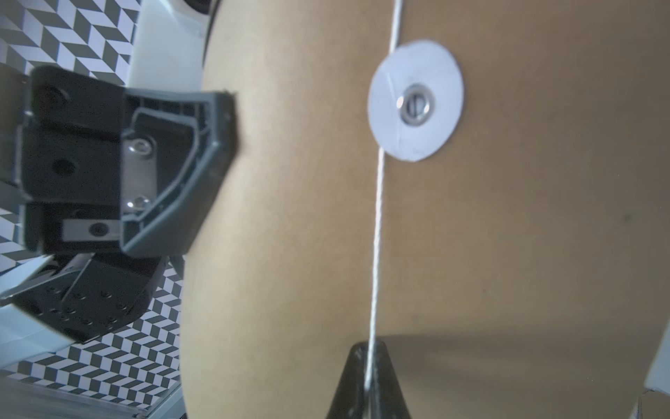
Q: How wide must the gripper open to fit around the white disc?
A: Approx. 2.5 cm
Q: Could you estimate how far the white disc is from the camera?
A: Approx. 6.2 cm
